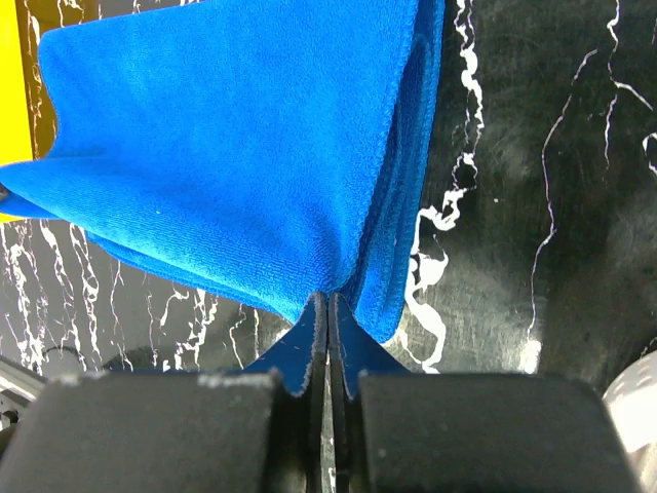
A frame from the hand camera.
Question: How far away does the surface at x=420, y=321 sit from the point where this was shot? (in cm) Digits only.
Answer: 22.3

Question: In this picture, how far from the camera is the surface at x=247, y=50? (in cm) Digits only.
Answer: 23.1

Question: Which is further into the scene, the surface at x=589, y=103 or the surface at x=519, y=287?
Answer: surface at x=519, y=287

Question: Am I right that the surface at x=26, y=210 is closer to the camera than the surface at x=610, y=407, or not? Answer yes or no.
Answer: No.

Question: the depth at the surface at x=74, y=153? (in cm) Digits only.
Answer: 30.3

